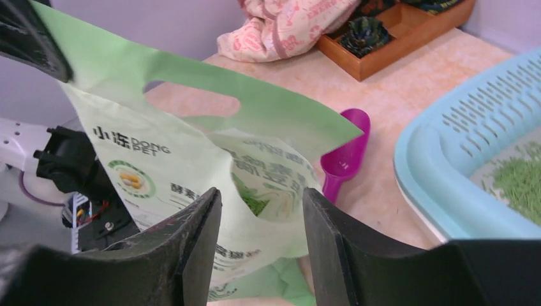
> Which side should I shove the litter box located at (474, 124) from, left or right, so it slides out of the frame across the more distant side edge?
right
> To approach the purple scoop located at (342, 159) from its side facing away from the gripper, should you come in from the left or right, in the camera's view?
right
